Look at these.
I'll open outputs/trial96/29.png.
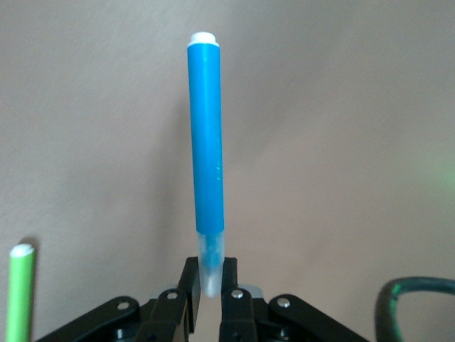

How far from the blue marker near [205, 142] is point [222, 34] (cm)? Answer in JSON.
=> {"estimate_cm": 15.9}
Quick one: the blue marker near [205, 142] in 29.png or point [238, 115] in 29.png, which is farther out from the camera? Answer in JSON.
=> {"estimate": "point [238, 115] in 29.png"}
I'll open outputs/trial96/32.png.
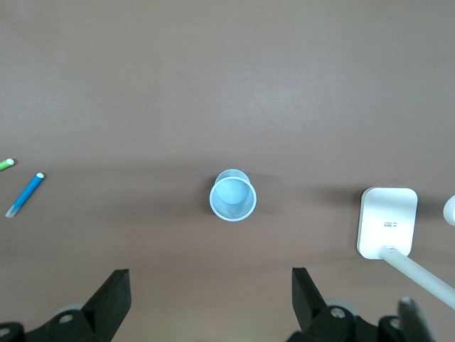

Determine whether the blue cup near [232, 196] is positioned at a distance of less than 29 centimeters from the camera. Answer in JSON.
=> {"estimate": false}
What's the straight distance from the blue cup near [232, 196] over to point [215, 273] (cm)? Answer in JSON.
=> {"estimate_cm": 19.7}
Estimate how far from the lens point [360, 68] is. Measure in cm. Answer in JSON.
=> {"estimate_cm": 57.9}
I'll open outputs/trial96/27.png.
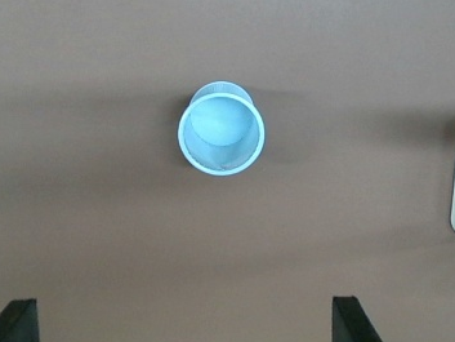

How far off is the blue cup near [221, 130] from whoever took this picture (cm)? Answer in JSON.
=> {"estimate_cm": 60.9}
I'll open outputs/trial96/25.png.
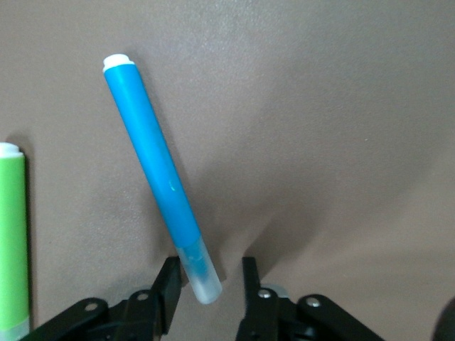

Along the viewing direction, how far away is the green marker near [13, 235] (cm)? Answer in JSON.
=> {"estimate_cm": 13.8}
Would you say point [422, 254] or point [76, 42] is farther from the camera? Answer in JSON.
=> {"estimate": "point [422, 254]"}
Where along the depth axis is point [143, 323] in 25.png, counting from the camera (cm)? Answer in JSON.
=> {"estimate_cm": 9.2}
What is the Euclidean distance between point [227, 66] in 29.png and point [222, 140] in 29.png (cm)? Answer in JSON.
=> {"estimate_cm": 6.8}
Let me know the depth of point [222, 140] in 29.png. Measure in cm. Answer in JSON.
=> {"estimate_cm": 26.4}
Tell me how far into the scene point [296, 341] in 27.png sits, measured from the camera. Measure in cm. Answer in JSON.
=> {"estimate_cm": 70.6}
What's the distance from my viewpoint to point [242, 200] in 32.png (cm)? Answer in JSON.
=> {"estimate_cm": 61.0}
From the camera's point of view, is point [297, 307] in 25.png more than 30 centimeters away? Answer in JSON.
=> {"estimate": false}
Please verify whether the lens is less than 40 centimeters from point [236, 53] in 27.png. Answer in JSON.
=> {"estimate": false}
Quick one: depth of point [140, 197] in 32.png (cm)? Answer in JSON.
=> {"estimate_cm": 63.2}
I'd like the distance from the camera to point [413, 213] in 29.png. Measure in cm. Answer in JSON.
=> {"estimate_cm": 36.0}
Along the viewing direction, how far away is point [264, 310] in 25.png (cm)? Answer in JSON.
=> {"estimate_cm": 10.4}
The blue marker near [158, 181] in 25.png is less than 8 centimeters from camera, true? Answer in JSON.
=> {"estimate": false}
